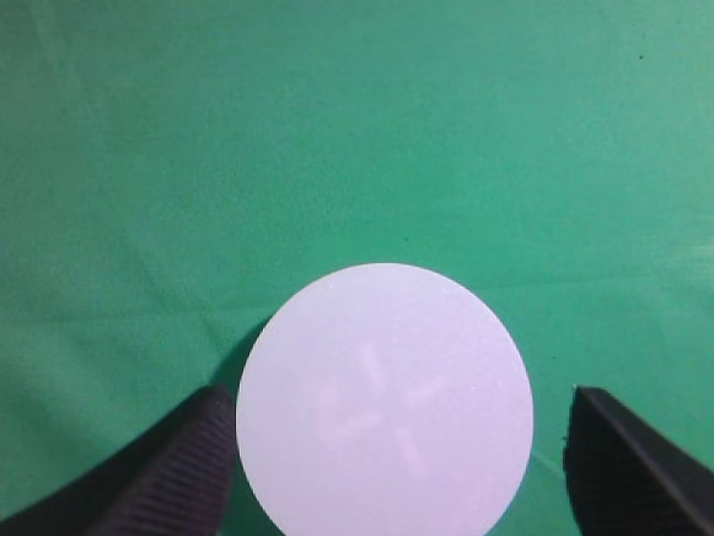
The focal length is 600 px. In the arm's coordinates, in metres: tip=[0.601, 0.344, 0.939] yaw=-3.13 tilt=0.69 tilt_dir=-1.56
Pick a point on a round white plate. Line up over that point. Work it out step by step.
Round white plate: at (386, 398)
Spot straight below the gripper: (400, 453)
Gap right in the picture ≈ -0.006 m
Gap up in the picture ≈ 0.021 m
Picture right, in the arm's axes = (cos(yaw), sin(yaw)) = (cos(-3.13), sin(-3.13)) = (-1.000, -0.012)
Picture up, in the arm's axes = (-sin(yaw), cos(yaw)) = (0.012, -1.000)
Move = gap right · picture right + gap up · picture up = -0.006 · (-1.000, -0.012) + 0.021 · (0.012, -1.000) = (0.006, -0.021) m
Target = tip + move = (0.601, 0.344) + (0.006, -0.021) = (0.607, 0.323) m
Distance to move = √(0.006² + (-0.021)²) = 0.022 m
Lined up to begin with (within 0.02 m)? 0.022 ≥ 0.02, so no
